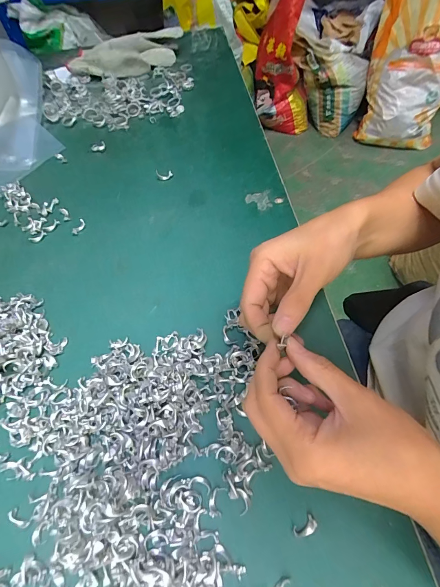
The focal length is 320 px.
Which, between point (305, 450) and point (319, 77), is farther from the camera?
point (319, 77)

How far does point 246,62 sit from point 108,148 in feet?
4.631

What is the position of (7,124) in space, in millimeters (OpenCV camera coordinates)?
(-294, -233, 437)

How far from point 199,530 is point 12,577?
0.133 metres

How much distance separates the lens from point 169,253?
360mm

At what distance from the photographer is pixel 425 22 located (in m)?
1.278

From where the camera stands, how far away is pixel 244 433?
264mm

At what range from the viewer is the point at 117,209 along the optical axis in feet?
1.306

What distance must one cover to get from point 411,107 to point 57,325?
5.700 feet

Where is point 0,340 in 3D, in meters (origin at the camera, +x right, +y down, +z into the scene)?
(-0.205, 0.044, 0.296)

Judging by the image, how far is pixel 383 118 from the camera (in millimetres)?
1469

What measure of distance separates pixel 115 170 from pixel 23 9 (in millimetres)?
1340

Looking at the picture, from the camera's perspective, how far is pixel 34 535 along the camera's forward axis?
0.232m

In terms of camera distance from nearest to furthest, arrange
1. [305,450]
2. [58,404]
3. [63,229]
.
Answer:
[305,450]
[58,404]
[63,229]

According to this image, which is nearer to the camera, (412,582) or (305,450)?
(305,450)

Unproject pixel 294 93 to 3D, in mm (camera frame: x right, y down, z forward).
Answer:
(364, -978, 1551)

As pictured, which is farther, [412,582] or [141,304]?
[141,304]

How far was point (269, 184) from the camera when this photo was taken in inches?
15.93

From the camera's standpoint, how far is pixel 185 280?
1.121ft

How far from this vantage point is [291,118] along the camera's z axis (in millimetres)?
1633

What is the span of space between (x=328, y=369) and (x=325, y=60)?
171.8 centimetres

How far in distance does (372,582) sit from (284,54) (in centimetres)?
164.5

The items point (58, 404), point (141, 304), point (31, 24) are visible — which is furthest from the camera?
point (31, 24)
